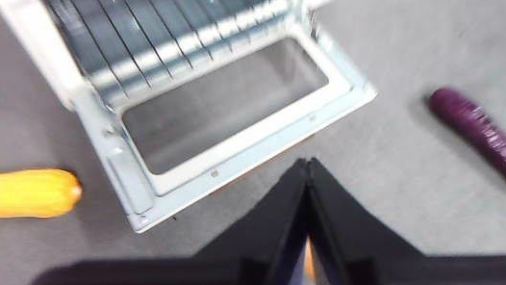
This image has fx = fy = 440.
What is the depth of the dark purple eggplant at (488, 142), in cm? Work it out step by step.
Physical size ≈ 3.5 cm
Edges: (480, 152), (500, 130)
Apparent size = √((500 - 480)² + (152 - 130)²) = 30 px
Depth = focal length × physical size / apparent size = 440 × 3.5 / 30 = 51.3 cm
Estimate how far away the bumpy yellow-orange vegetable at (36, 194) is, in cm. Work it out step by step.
Physical size ≈ 4.4 cm
Edges: (36, 169), (36, 217)
Apparent size = 217 - 169 = 48 px
Depth = focal length × physical size / apparent size = 440 × 4.4 / 48 = 40.3 cm
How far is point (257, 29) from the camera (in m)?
0.535
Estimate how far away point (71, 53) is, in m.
0.396
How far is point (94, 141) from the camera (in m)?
0.432
